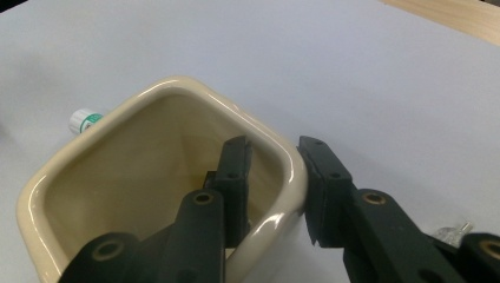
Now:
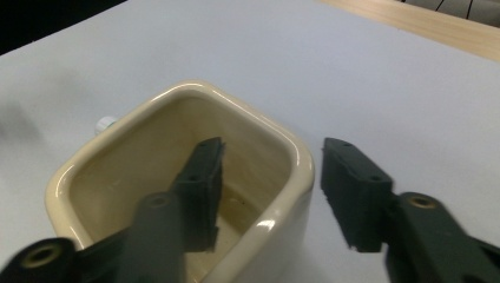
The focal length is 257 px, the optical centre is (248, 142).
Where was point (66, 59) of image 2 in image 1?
[26, 42]
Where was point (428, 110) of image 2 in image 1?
[415, 91]
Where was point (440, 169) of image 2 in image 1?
[427, 151]
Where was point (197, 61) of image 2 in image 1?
[176, 43]
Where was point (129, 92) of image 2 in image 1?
[103, 79]
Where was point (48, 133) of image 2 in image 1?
[16, 129]
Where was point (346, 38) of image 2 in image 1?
[332, 14]
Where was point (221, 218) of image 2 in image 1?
hidden
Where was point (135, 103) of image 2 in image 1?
[110, 91]
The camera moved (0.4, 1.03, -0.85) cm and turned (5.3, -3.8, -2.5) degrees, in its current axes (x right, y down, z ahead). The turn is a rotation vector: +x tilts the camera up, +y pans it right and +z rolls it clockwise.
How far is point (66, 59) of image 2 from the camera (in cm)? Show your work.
Match in image 1: (26, 42)
Lens distortion: small
Without the rotation = (26, 42) rotated by (-5.3, 3.8, 2.5) degrees = (64, 64)
Shift in y = 64 − 59 = 5 px, too small to triangulate
Estimated depth ≈ 34.8 cm
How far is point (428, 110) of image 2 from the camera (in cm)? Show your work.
Match in image 1: (415, 91)
Lens distortion: small
Without the rotation = (415, 91) rotated by (-5.3, 3.8, 2.5) degrees = (440, 121)
Shift in x = 440 − 428 = 12 px
Pixels from centre = 440 − 248 = 192 px
Depth = (focal length × move right − pixels from centre × move ahead) / shift = (257 × 0.4 − 192 × (-0.85)) / 12 = (102.8 − (-163.2)) / 12 = 266 / 12 = 22.2 cm
